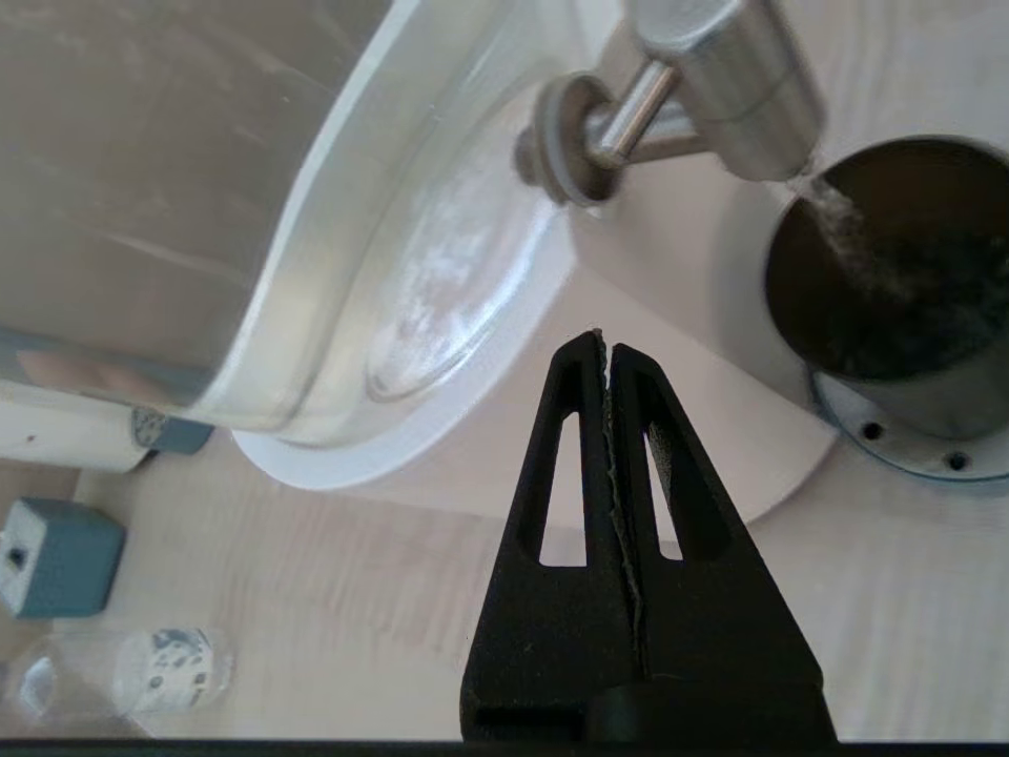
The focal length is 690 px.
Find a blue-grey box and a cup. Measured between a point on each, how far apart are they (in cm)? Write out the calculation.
Blue-grey box: at (58, 558), depth ≈ 77.6 cm
Cup: at (914, 261), depth ≈ 22.7 cm
Difference across the image ≈ 71.6 cm
Depth difference = 77.6 - 22.7 = 54.9 cm
Straight-line distance = sqrt(difference across the image^2 + depth difference^2) = sqrt(71.6^2 + 54.9^2) = 90.2 cm
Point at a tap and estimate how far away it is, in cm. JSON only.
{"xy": [735, 84], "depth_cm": 13.3}
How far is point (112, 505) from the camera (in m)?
0.901
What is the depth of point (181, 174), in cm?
13.9
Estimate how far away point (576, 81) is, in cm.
16.9
